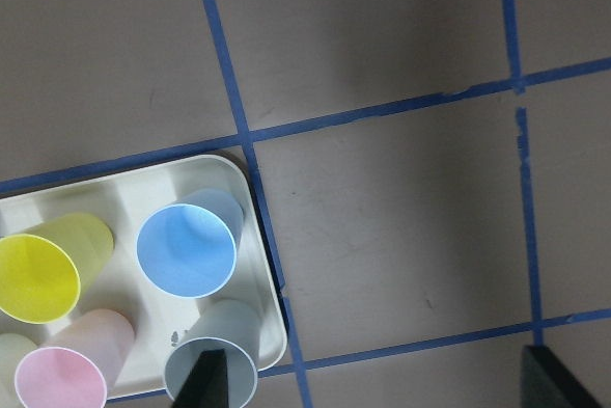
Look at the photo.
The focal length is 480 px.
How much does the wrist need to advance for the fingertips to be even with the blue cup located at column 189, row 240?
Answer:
around 26.5 centimetres
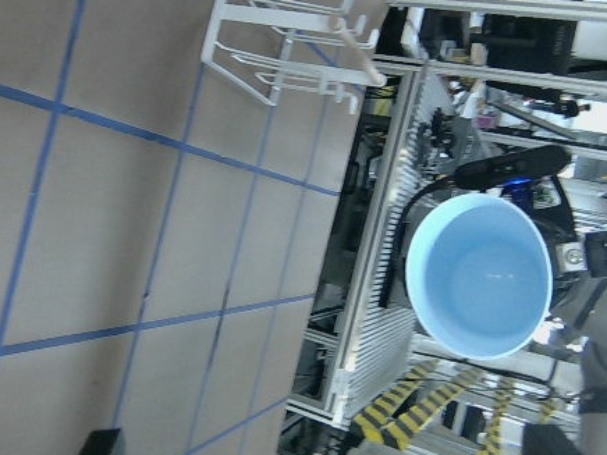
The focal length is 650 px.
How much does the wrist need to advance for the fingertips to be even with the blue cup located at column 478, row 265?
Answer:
around 27.1 centimetres
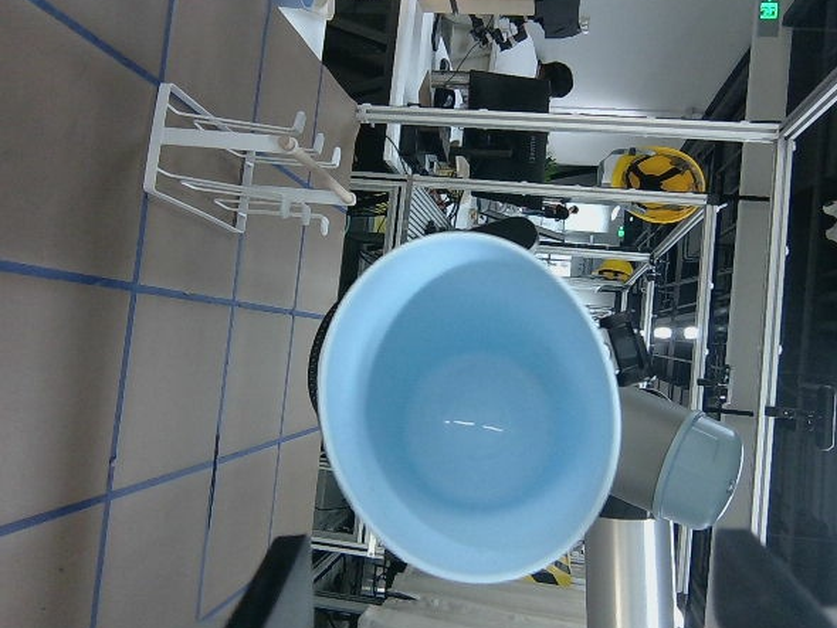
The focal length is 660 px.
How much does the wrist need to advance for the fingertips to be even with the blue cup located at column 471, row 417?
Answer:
around 4.7 centimetres
